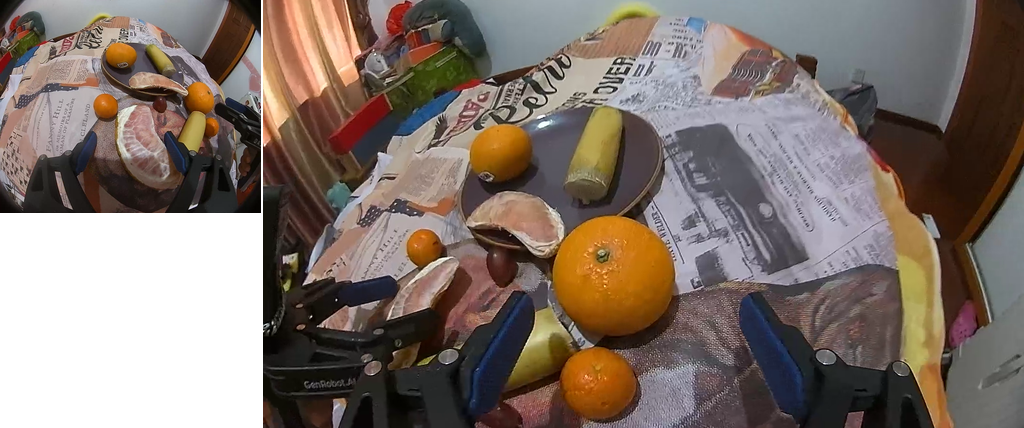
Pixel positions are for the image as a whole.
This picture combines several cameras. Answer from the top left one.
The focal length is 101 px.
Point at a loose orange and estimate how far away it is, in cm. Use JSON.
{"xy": [105, 106], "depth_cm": 12.5}
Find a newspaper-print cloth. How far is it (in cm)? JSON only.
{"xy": [49, 98], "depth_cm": 12.8}
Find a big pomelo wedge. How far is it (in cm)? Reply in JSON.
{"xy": [143, 147], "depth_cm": 9.1}
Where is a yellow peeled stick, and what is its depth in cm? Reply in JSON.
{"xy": [160, 60], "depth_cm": 19.8}
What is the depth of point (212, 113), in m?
0.180
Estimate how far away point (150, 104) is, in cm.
16.9
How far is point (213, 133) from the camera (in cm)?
13.0
